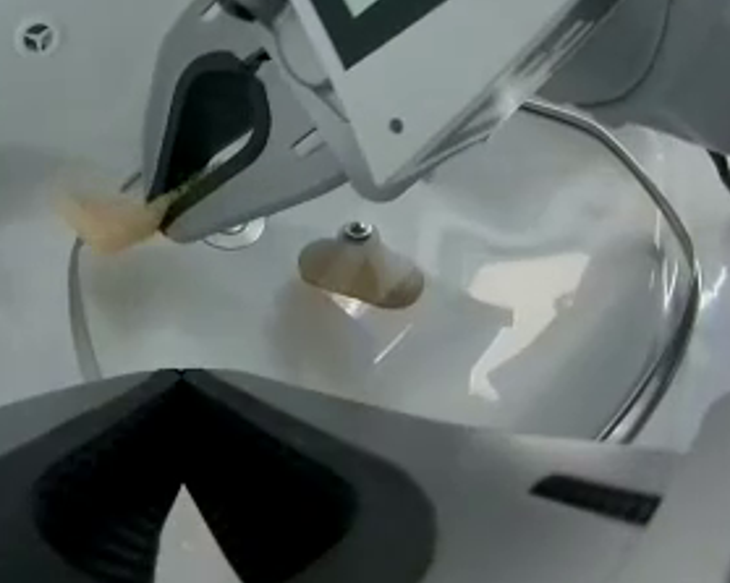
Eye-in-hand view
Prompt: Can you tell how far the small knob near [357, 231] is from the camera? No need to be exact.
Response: In camera coordinates, the small knob near [357, 231] has a depth of 23 centimeters.

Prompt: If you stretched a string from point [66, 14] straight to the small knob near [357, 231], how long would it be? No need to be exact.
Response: A straight line from point [66, 14] to the small knob near [357, 231] would be 20 centimeters long.

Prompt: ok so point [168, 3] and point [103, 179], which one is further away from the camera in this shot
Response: In this photo, of point [168, 3] and point [103, 179], the more distant one is point [103, 179].

